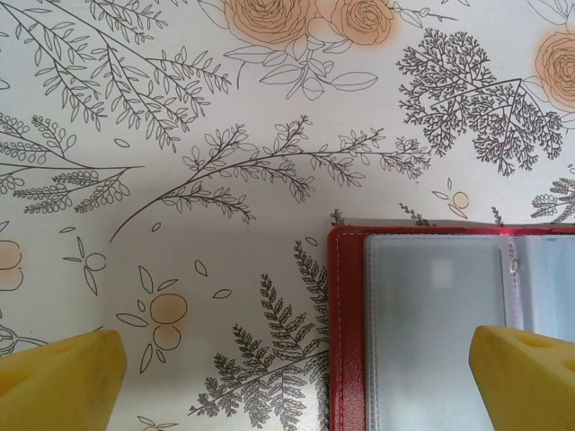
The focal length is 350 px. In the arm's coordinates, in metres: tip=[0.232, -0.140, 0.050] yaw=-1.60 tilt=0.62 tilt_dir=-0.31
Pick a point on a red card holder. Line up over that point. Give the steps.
Red card holder: at (346, 268)
Going straight down, the gripper lands at: (276, 322)
Offset right in the picture: about 0.025 m
Offset up in the picture: about 0.019 m
Picture right, in the arm's axes = (cos(yaw), sin(yaw)) = (cos(-1.60), sin(-1.60)) = (-0.029, -1.000)
Picture up, in the arm's axes = (-sin(yaw), cos(yaw)) = (1.000, -0.029)
Move = offset right * picture right + offset up * picture up = 0.025 * (-0.029, -1.000) + 0.019 * (1.000, -0.029) = (0.018, -0.026) m
New position = tip + move = (0.232, -0.140) + (0.018, -0.026) = (0.250, -0.166) m
Length of the move = sqrt(0.018^2 + (-0.026)^2) = 0.032 m
Lined up to begin with (within 0.02 m)? 0.032 >= 0.02, so no
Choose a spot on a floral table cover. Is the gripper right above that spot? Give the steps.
Floral table cover: at (190, 141)
Going straight down, the gripper lands at: (276, 322)
Offset right in the picture: about -0.033 m
Offset up in the picture: about 0.068 m
Picture right, in the arm's axes = (cos(yaw), sin(yaw)) = (cos(-1.60), sin(-1.60)) = (-0.029, -1.000)
Picture up, in the arm's axes = (-sin(yaw), cos(yaw)) = (1.000, -0.029)
Move = offset right * picture right + offset up * picture up = -0.033 * (-0.029, -1.000) + 0.068 * (1.000, -0.029) = (0.069, 0.031) m
New position = tip + move = (0.232, -0.140) + (0.069, 0.031) = (0.301, -0.109) m
Length of the move = sqrt(0.069^2 + 0.031^2) = 0.076 m
Lined up (within 0.02 m)? 0.076 >= 0.02, so no
